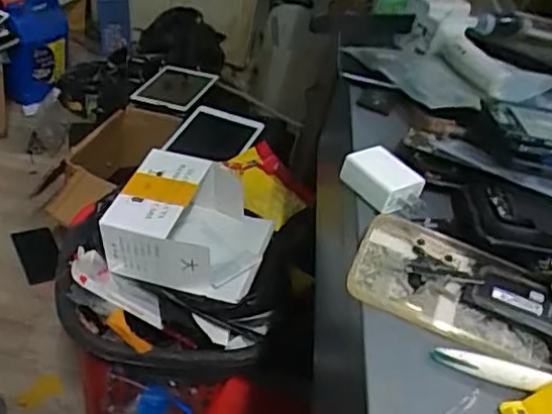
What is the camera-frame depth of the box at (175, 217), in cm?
85.9
